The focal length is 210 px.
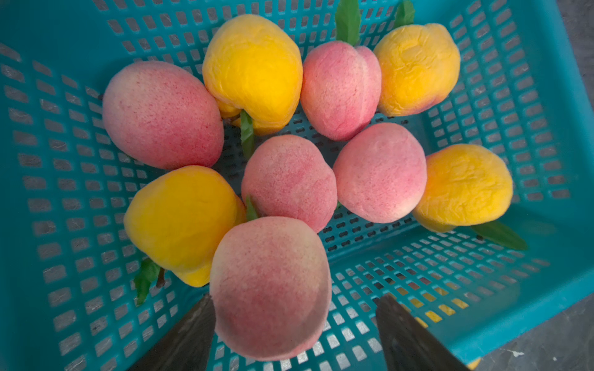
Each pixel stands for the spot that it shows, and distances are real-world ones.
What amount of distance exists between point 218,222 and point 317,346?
97 millimetres

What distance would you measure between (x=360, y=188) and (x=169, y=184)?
129mm

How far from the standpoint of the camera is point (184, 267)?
124mm

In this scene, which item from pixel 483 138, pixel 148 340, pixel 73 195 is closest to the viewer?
pixel 73 195

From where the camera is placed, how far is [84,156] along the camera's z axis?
126mm

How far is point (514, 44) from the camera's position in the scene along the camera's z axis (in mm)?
163

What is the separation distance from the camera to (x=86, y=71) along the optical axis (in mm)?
138

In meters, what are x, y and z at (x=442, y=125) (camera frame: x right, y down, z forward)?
(0.157, -0.063, 0.221)

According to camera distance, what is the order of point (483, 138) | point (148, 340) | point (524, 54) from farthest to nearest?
1. point (483, 138)
2. point (524, 54)
3. point (148, 340)

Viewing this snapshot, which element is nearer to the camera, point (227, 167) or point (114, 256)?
point (114, 256)

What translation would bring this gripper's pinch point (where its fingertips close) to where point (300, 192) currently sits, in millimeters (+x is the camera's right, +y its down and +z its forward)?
(3, -47, 46)

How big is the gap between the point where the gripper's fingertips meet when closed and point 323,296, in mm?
19

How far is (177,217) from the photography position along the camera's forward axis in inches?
4.64

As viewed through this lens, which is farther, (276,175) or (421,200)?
(421,200)

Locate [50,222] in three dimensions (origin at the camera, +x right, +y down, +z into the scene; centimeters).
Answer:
(-11.9, 1.6, 10.0)

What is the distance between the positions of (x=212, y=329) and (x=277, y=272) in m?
0.035

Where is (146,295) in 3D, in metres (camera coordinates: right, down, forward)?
(-0.099, 0.067, 0.138)

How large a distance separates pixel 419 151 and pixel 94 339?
0.754 ft

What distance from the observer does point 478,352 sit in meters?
0.115

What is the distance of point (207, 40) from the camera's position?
163 mm

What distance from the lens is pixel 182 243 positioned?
118mm

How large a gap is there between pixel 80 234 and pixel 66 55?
0.334ft

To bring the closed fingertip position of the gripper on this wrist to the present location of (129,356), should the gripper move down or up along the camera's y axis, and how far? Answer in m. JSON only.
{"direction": "down", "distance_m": 0.041}

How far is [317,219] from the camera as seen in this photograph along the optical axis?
14.8 centimetres

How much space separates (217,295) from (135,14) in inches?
6.62

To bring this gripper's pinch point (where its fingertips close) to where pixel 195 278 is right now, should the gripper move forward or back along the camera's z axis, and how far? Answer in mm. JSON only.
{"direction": "forward", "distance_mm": 40}

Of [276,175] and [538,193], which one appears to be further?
[538,193]
